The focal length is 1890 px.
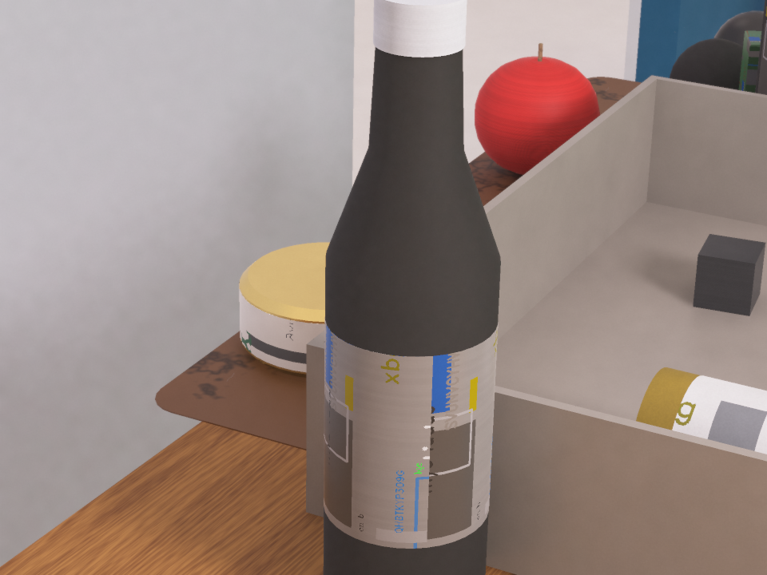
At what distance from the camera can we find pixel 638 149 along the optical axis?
102.2cm

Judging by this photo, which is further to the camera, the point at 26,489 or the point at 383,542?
the point at 26,489

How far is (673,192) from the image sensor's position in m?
1.04

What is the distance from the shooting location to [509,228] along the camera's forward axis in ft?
2.87

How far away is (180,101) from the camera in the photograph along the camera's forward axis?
1292mm

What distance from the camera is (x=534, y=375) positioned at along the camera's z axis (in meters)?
0.86

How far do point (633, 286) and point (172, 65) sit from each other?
0.45 m

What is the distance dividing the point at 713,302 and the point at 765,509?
281 mm

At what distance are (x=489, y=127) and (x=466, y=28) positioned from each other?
2.68 m

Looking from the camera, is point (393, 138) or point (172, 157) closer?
point (393, 138)

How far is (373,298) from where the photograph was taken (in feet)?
2.04

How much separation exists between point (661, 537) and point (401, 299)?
14.1cm

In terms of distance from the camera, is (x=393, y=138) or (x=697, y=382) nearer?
(x=393, y=138)

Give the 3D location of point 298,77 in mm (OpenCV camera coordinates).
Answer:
(-64, -159, 1424)

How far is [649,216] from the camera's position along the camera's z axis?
3.396ft

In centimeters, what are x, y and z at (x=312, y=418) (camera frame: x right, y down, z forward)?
(-2.8, 5.1, 73.4)

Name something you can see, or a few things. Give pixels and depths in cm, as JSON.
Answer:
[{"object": "bottle", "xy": [411, 320], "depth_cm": 62.1}]

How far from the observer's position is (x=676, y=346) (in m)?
0.89
